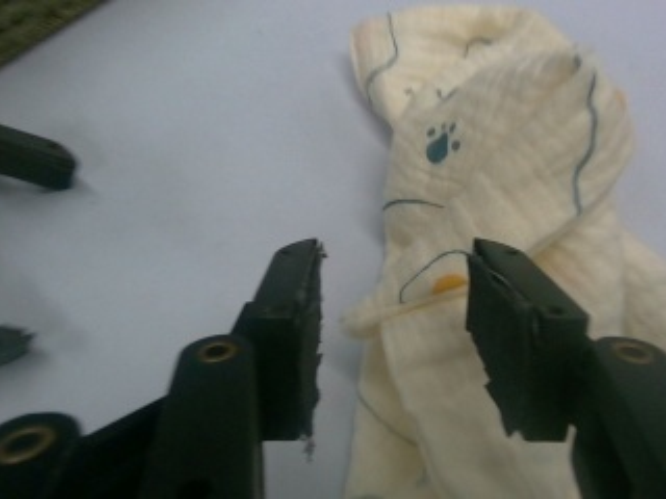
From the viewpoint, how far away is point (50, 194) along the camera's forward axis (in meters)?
0.221

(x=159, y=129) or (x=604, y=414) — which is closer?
(x=604, y=414)

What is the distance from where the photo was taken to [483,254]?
94mm

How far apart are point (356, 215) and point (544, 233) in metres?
0.079

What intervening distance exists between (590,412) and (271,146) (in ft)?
0.610

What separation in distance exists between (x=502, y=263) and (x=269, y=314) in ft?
0.154

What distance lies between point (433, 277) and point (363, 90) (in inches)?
4.68

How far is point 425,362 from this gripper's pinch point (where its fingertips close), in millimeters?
32

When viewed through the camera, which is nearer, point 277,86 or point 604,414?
point 604,414

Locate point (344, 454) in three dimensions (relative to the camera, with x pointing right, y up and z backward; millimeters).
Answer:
(4, -70, -155)

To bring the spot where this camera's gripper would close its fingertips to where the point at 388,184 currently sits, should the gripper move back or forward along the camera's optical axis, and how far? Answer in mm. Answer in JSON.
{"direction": "forward", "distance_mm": 70}

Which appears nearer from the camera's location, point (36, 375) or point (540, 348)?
point (540, 348)

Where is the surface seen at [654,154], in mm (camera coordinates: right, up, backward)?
(146, 43, -196)

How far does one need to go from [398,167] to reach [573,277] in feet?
0.251

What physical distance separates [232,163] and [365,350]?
0.112 metres

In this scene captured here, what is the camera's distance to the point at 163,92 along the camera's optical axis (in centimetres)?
24.6

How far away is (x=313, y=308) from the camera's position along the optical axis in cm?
8.6

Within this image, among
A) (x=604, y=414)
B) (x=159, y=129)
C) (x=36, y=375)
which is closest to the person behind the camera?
(x=604, y=414)

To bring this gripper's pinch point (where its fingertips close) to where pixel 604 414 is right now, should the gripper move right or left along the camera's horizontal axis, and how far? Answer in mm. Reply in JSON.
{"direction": "right", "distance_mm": 21}

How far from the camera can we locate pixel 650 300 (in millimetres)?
137

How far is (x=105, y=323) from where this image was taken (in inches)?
7.38

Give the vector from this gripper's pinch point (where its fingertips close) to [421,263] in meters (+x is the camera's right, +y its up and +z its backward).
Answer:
(0.016, 0.002, -0.046)

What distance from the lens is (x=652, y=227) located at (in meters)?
0.180

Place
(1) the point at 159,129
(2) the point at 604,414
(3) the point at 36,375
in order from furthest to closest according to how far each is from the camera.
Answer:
(1) the point at 159,129 > (3) the point at 36,375 > (2) the point at 604,414

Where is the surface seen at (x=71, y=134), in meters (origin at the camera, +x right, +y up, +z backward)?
(-0.134, 0.059, -0.238)

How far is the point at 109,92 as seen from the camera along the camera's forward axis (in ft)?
0.819

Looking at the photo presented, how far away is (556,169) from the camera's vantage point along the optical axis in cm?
15.6
